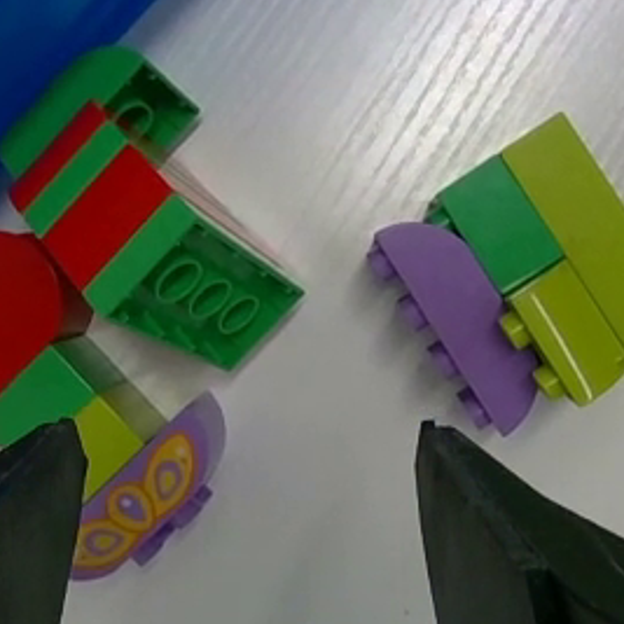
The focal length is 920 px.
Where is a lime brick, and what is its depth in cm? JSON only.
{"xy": [555, 319], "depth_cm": 22.3}
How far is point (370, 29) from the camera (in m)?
0.263
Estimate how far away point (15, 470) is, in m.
0.122
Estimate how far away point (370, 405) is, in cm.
27.2
